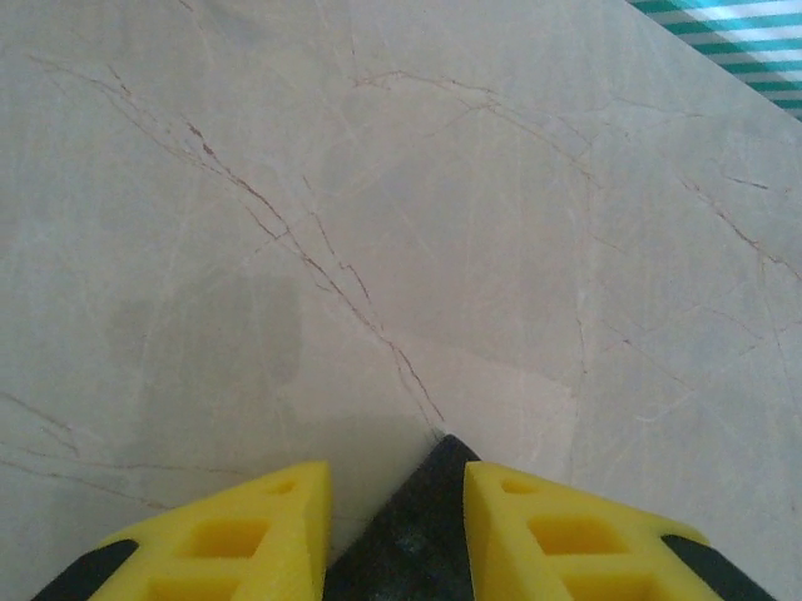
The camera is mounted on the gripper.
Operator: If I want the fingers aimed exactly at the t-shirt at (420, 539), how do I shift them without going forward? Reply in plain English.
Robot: 4 millimetres right and 12 millimetres down to line up with the t-shirt at (420, 539).
